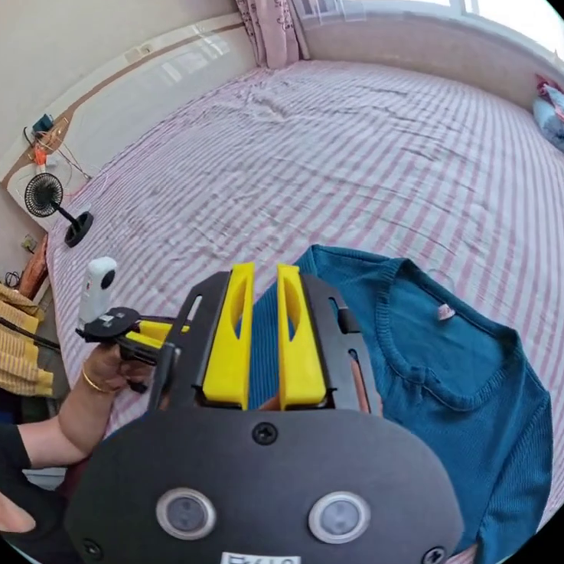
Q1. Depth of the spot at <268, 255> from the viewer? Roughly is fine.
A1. Maybe 54 centimetres.

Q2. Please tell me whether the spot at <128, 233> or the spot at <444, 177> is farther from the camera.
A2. The spot at <128, 233>.

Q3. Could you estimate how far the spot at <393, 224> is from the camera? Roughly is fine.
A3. Approximately 48 centimetres.

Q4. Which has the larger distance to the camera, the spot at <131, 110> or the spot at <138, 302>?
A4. The more distant is the spot at <131, 110>.

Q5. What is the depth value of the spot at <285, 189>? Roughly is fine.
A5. Looks like 64 centimetres.

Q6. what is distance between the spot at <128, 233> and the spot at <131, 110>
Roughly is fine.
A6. They're about 142 centimetres apart.

